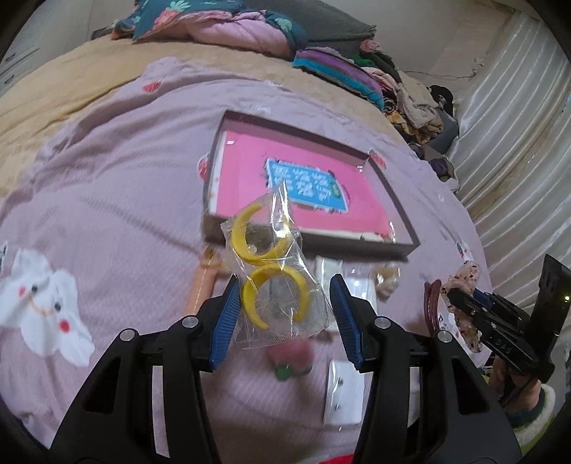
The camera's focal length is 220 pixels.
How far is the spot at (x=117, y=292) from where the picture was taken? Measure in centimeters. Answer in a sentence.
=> In camera coordinates, the spot at (x=117, y=292) has a depth of 13.8 cm.
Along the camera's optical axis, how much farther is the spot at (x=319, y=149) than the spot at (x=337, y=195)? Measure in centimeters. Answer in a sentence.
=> The extra depth of the spot at (x=319, y=149) over the spot at (x=337, y=195) is 6.0 cm.
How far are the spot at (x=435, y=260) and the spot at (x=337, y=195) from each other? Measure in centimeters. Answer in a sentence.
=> In the real scene, the spot at (x=435, y=260) and the spot at (x=337, y=195) are separated by 24.4 cm, point to point.
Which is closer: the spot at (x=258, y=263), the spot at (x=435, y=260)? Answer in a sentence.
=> In this photo, of the spot at (x=258, y=263) and the spot at (x=435, y=260), the one closer to the camera is the spot at (x=258, y=263).
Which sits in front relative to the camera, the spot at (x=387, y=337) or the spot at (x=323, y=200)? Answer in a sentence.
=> Between the spot at (x=387, y=337) and the spot at (x=323, y=200), the one closer to the camera is the spot at (x=387, y=337).
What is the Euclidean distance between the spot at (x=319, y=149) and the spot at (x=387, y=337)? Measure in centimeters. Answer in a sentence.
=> A string stretched from the spot at (x=319, y=149) to the spot at (x=387, y=337) would measure 38.0 cm.
